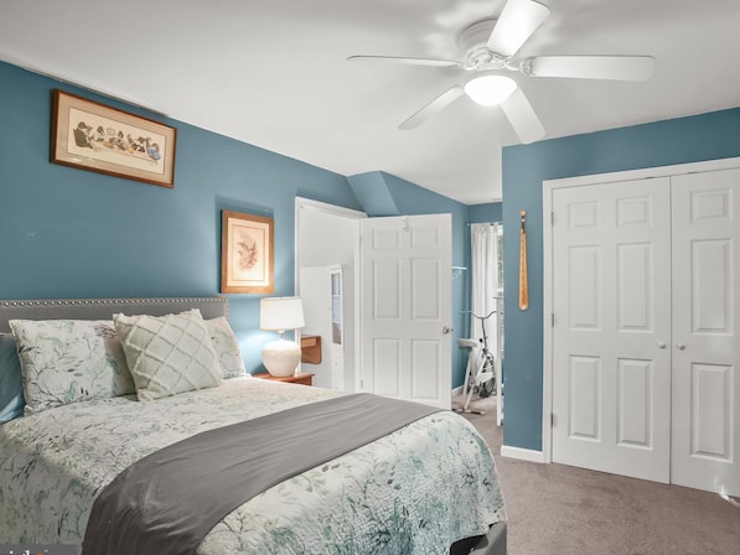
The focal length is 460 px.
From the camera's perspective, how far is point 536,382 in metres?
3.48

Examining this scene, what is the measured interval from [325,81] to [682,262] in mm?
2563

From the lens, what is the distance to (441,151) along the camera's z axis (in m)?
3.79

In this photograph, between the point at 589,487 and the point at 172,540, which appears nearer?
the point at 172,540

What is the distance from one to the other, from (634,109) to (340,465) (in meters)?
2.85

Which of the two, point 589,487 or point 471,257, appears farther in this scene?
point 471,257

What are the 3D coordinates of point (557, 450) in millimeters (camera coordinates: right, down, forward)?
(1403, 1296, 3397)

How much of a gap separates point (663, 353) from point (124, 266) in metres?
3.54

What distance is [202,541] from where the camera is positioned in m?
1.09

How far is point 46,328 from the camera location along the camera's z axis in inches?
85.3

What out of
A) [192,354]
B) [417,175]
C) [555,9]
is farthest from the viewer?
[417,175]

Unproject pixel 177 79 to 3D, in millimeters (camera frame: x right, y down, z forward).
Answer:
(-1045, -1076, 2506)

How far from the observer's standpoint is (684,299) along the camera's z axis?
9.85ft

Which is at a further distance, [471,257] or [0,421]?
[471,257]

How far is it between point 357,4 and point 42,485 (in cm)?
213

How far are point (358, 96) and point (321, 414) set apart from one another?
1803 millimetres

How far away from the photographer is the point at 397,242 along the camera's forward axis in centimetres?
443

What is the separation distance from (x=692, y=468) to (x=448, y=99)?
2847 mm

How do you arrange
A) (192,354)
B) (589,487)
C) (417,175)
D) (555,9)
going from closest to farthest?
(555,9)
(192,354)
(589,487)
(417,175)

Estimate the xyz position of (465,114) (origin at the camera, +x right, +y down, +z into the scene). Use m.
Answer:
(0.63, -1.07, 3.00)

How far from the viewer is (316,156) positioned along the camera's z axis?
3.90 m

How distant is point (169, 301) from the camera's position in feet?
9.52

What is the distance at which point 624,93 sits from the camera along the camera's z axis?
267 centimetres
